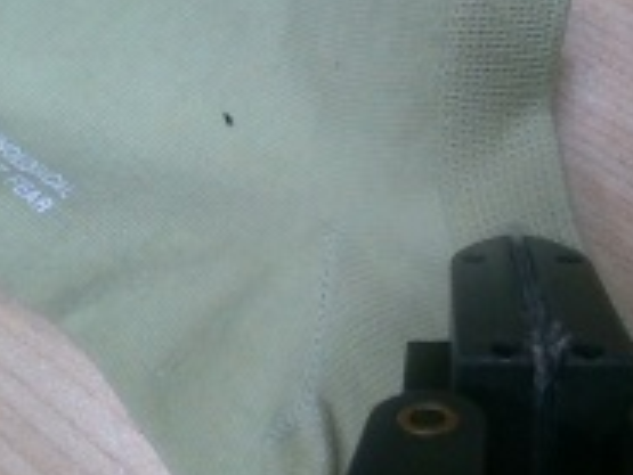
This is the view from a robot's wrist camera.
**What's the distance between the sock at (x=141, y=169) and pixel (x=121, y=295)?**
22 millimetres

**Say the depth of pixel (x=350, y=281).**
119 millimetres

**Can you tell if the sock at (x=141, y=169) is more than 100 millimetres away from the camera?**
yes

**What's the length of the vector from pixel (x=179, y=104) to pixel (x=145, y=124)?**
7 millimetres

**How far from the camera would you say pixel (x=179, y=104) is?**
134 millimetres

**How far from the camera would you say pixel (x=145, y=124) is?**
134 millimetres

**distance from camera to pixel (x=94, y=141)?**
136 millimetres

